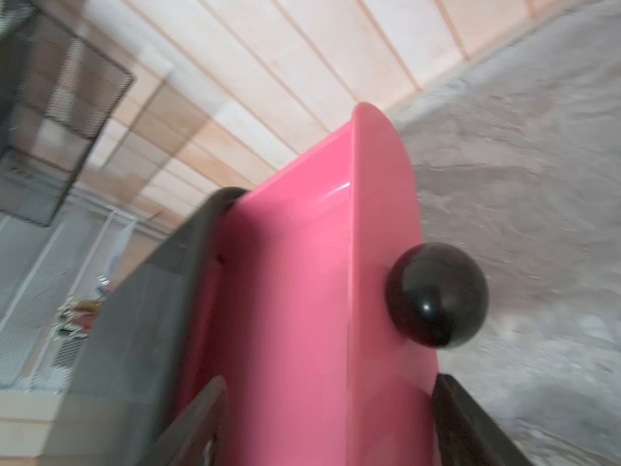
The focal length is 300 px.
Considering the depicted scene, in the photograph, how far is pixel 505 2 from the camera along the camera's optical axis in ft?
0.977

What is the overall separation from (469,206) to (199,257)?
22.9 cm

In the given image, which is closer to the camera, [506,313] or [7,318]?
[506,313]

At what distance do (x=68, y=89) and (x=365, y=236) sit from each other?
58.8cm

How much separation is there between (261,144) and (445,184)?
1.144 ft

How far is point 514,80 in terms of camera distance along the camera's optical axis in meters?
0.273

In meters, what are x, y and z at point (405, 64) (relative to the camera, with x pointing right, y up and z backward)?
(0.125, 0.206, -0.376)

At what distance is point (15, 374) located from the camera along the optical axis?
541 mm

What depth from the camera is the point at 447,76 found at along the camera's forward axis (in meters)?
0.362

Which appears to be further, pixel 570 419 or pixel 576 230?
pixel 576 230

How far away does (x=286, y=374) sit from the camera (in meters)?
0.151

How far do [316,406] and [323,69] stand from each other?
0.392 meters

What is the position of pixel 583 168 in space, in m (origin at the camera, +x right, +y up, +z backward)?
(0.202, 0.045, -0.204)

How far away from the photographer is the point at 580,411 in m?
0.164

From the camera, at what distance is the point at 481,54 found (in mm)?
324

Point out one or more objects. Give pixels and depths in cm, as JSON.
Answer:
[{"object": "desk", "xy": [618, 191], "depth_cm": 18.4}]

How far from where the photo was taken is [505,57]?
0.290 meters

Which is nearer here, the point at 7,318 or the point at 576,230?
the point at 576,230
